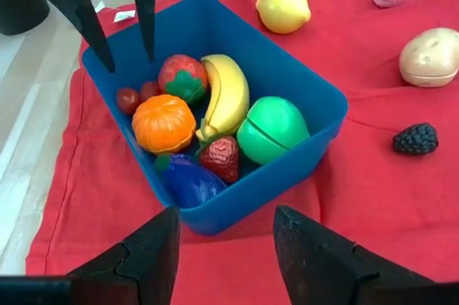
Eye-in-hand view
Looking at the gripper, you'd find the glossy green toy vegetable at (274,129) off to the right in this shot.
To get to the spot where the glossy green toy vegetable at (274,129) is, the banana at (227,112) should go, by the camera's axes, 28 mm to the right, 19 mm down and 37 mm back.
